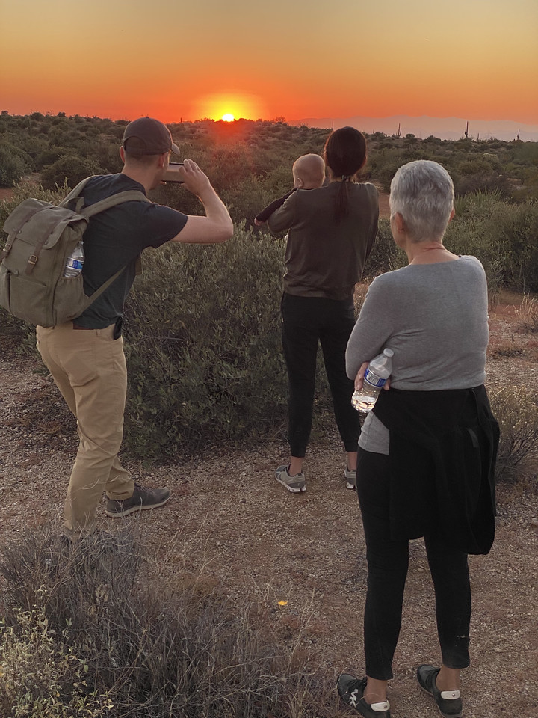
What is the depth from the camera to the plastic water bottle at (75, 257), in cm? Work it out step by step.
Edges: (80, 240), (72, 278)
Actual size across the view ≈ 16.7 cm
Size in the image = √((80 - 72)² + (278 - 240)²) = 39 px
Focal length ≈ 620 px
Depth = focal length × actual size / size in the image = 620 × 16.7 / 39 = 265.5 cm
